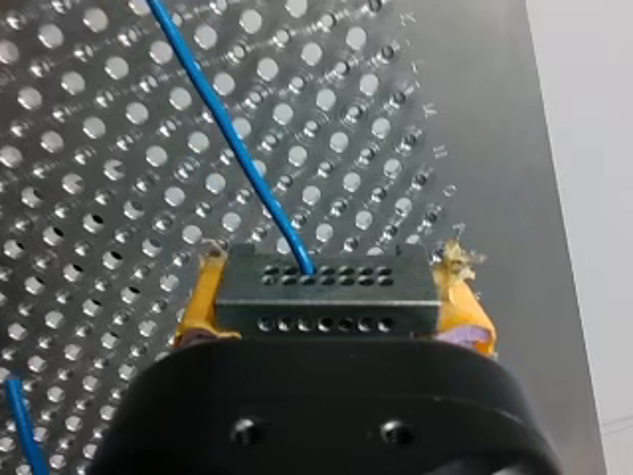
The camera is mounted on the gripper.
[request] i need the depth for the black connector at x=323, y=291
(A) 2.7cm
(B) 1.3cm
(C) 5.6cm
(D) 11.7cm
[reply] D
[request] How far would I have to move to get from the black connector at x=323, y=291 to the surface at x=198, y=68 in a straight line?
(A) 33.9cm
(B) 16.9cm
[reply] B
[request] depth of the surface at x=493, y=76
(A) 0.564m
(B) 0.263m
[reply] B
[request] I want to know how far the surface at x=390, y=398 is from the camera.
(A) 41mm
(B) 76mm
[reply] B
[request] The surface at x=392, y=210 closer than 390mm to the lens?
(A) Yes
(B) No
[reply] A
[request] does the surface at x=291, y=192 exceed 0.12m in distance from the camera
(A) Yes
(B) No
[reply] A
